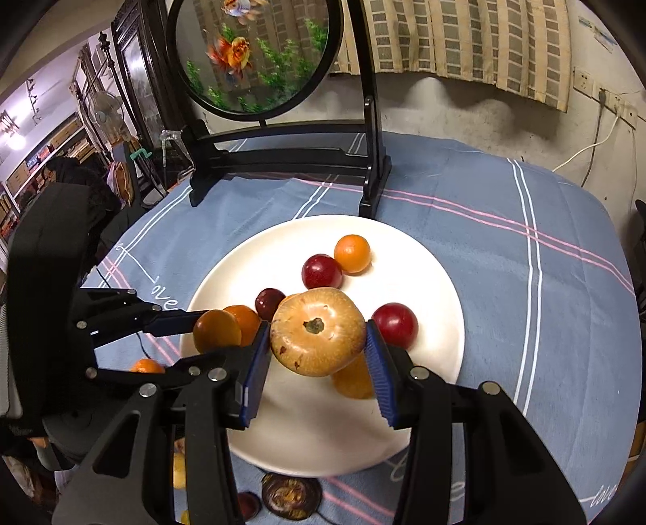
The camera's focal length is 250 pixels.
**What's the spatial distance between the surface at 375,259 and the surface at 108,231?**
~197.6cm.

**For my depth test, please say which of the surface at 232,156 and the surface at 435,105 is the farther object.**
The surface at 435,105.

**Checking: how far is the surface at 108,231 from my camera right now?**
~133.6cm.

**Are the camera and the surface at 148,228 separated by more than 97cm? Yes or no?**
No.

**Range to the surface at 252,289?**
~26.3cm.

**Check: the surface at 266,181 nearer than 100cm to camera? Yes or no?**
Yes.

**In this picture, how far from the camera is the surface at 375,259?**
~25.2cm.

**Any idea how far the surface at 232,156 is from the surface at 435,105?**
~73.7cm.

